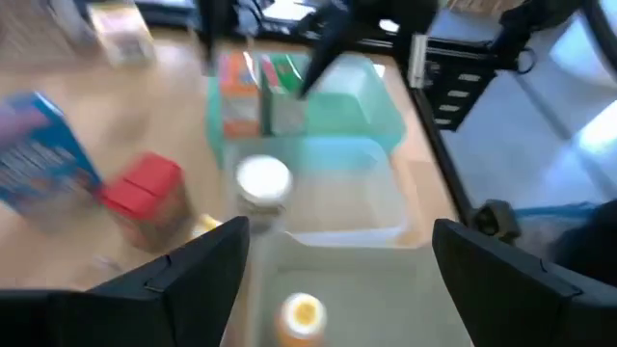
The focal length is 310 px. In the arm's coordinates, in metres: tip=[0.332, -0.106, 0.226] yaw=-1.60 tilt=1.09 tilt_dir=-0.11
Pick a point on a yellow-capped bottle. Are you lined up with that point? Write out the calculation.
Yellow-capped bottle: at (304, 315)
Going straight down, the gripper lands at: (296, 339)
Offset right in the picture ≈ 0.004 m
Offset up in the picture ≈ 0.013 m
Picture right, in the arm's axes = (cos(yaw), sin(yaw)) = (cos(-1.60), sin(-1.60)) = (-0.029, -1.000)
Picture up, in the arm's axes = (-sin(yaw), cos(yaw)) = (1.000, -0.029)
Move = offset right × picture right + offset up × picture up = 0.004 × (-0.029, -1.000) + 0.013 × (1.000, -0.029) = (0.013, -0.004) m
Target = tip + move = (0.332, -0.106) + (0.013, -0.004) = (0.345, -0.110) m
Distance to move = √(0.013² + (-0.004)²) = 0.014 m
Lined up (within 0.02 m)? 0.014 < 0.02, so yes
